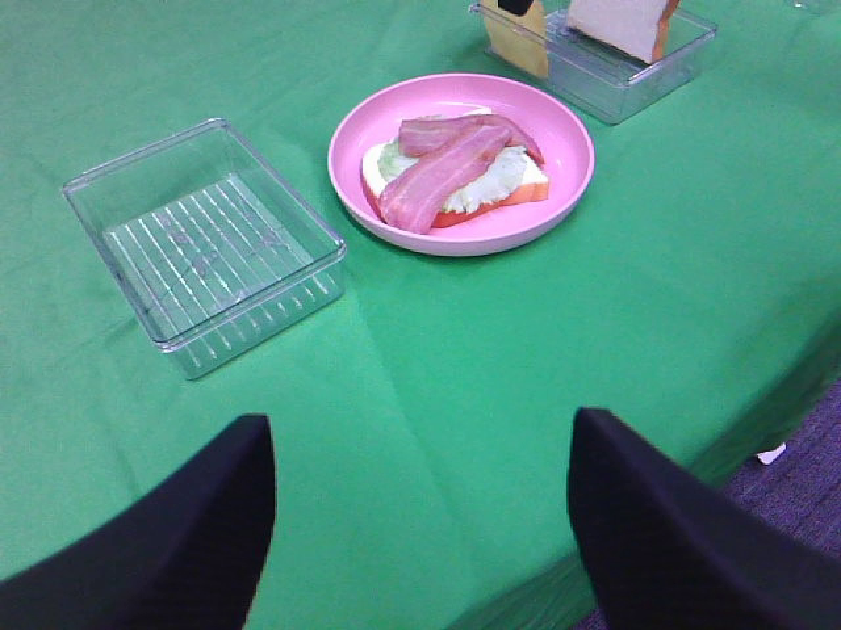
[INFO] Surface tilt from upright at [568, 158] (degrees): 48 deg
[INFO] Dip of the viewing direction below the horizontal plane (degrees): 52 deg
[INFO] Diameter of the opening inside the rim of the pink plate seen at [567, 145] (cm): 19.8 centimeters
